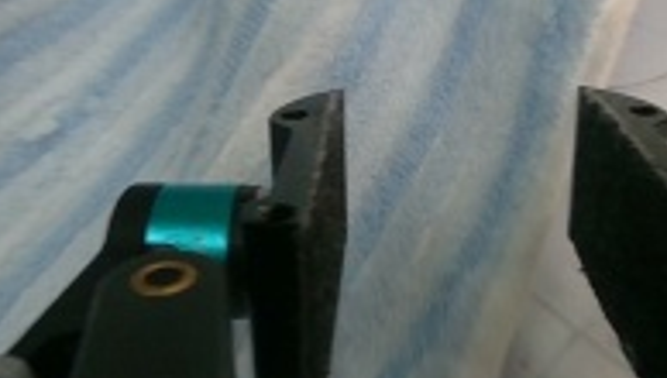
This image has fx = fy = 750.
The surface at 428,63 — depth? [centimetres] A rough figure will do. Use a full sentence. Looking through the camera, the surface at 428,63 is about 14cm away.
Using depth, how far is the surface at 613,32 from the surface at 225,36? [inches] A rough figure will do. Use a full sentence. The direct distance between the surface at 613,32 and the surface at 225,36 works out to 3in.
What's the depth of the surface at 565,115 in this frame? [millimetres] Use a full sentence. Relative to the camera, the surface at 565,115 sits at a depth of 128mm.
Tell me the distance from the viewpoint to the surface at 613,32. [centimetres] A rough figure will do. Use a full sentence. The surface at 613,32 sits 13cm from the camera.
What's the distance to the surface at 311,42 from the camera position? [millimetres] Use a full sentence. The surface at 311,42 has a depth from the camera of 149mm.
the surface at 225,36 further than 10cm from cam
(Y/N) Y.
